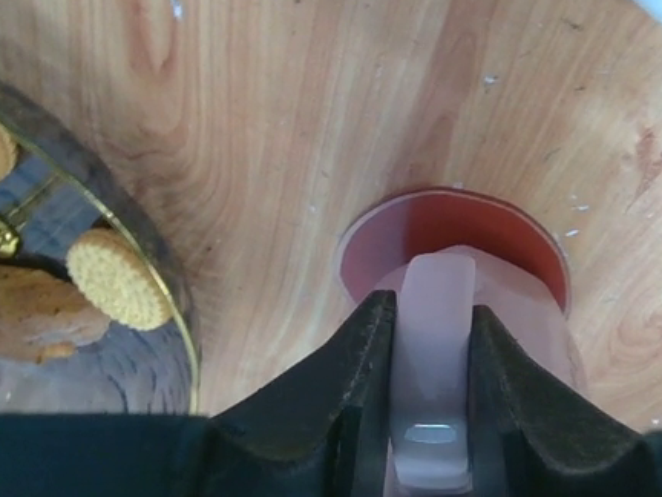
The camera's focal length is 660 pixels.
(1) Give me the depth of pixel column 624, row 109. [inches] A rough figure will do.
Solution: 7 in
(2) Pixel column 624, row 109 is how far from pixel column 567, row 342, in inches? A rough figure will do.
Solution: 3 in
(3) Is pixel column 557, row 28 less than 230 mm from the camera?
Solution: Yes
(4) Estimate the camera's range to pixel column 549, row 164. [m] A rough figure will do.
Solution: 0.19 m
